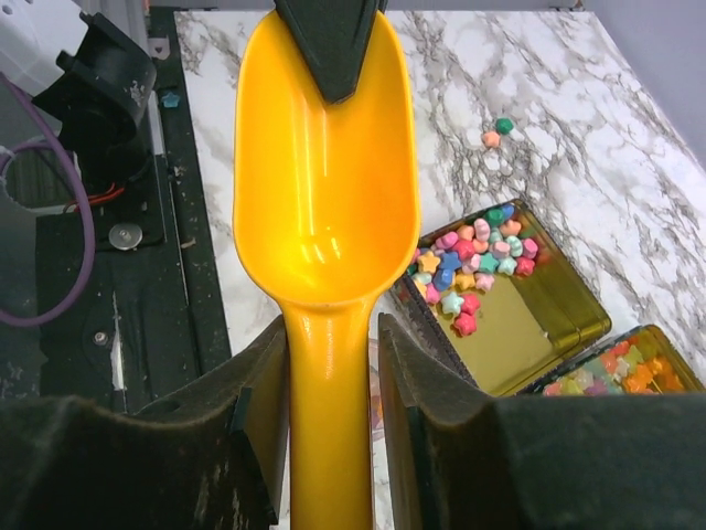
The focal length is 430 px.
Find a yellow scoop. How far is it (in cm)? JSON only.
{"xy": [327, 214], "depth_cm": 15.2}
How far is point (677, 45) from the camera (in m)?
0.657
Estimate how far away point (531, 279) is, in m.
0.489
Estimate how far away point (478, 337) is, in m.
0.450
